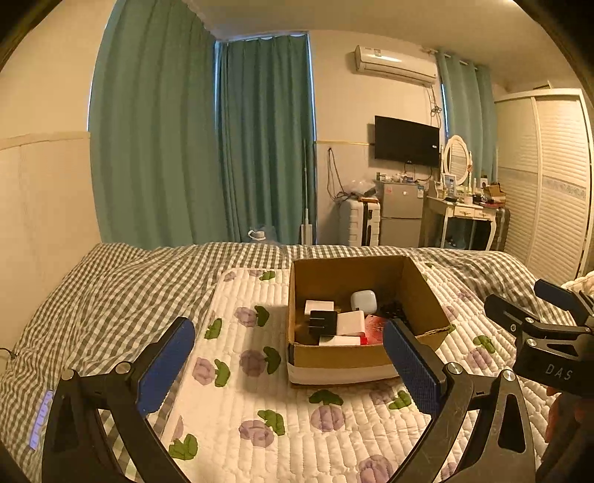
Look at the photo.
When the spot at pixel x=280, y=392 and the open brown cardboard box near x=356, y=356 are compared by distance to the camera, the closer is the open brown cardboard box near x=356, y=356.
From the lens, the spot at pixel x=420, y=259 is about 56.8 cm away.
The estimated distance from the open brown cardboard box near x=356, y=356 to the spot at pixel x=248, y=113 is 235.6 cm.
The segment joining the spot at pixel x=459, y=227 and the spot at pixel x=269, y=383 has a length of 258.5 cm.
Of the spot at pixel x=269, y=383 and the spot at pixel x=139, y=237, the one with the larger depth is the spot at pixel x=139, y=237.
